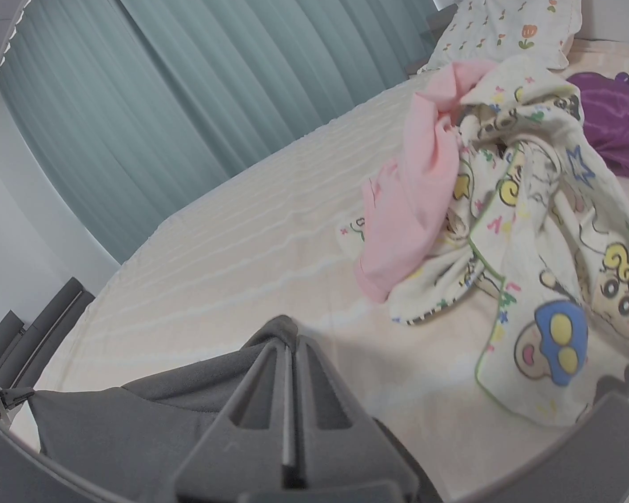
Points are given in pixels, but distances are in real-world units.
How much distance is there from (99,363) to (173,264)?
0.975 feet

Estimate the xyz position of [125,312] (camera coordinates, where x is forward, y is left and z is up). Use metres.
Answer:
(0.456, 0.460, -0.168)

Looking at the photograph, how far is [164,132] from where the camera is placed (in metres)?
1.22

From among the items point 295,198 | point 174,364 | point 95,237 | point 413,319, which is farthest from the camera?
point 95,237

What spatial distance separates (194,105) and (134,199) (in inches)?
39.59

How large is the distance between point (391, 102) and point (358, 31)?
29.32 inches

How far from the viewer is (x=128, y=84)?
3.159 feet

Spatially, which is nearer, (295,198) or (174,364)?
(174,364)

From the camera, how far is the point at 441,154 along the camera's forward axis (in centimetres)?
13.6

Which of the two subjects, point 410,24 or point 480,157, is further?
point 410,24

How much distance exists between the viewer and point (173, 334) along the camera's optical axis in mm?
299

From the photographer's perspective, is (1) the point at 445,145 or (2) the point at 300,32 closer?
(1) the point at 445,145

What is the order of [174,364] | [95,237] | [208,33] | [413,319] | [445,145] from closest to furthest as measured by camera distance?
[445,145] → [413,319] → [174,364] → [208,33] → [95,237]

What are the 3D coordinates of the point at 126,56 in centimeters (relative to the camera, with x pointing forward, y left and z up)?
(83.0, 116.2, 120.8)

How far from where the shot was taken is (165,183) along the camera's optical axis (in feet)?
4.82

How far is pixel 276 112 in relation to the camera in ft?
3.91

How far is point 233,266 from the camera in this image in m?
0.36

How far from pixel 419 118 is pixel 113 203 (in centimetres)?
235.8

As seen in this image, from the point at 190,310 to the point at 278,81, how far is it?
1298mm

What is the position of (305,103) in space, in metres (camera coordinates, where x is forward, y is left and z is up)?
(1.169, 0.033, 0.853)

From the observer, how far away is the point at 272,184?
61.6 cm

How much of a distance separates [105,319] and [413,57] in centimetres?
189.0

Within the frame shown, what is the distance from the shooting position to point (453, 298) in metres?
0.14
